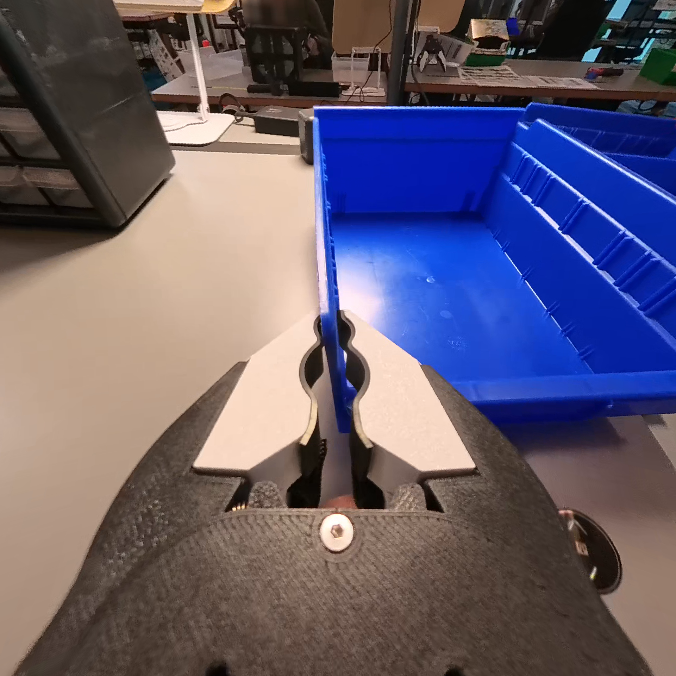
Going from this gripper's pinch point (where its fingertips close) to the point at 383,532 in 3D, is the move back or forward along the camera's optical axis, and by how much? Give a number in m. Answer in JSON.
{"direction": "back", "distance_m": 0.102}

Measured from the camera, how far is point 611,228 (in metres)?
0.20

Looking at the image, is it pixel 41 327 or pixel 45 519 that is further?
pixel 41 327

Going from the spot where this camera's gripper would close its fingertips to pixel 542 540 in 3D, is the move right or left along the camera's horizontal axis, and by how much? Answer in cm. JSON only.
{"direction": "right", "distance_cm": 4.0}

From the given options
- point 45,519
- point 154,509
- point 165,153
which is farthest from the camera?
point 165,153

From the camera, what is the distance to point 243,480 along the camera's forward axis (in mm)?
63

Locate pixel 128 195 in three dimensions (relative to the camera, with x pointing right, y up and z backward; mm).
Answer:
(-230, 156, -312)

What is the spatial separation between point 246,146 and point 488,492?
0.58m

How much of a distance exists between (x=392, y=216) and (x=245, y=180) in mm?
220

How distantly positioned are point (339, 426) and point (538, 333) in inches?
7.50

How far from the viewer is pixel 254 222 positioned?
334 mm

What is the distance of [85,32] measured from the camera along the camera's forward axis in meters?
0.25

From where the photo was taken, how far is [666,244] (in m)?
0.17

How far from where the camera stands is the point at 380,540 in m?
0.05

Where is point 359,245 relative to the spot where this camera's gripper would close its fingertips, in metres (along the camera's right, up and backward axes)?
(0.025, 0.084, -0.149)

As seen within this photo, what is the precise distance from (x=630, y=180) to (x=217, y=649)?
0.30 metres

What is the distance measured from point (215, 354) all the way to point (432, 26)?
230.7 centimetres

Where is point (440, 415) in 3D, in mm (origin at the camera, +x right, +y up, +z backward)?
(29, -22, -79)

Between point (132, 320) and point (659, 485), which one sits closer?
point (659, 485)

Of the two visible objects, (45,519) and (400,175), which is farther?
(400,175)

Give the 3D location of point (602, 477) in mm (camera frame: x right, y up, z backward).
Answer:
(156, -82, -168)

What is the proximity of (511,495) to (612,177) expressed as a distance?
0.25 meters

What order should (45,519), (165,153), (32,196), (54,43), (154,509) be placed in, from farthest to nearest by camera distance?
(165,153), (32,196), (54,43), (45,519), (154,509)

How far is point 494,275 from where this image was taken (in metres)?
0.28

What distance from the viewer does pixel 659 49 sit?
1452mm

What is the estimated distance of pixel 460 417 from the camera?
0.08 meters

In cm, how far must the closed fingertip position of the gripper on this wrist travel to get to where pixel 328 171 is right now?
22.2
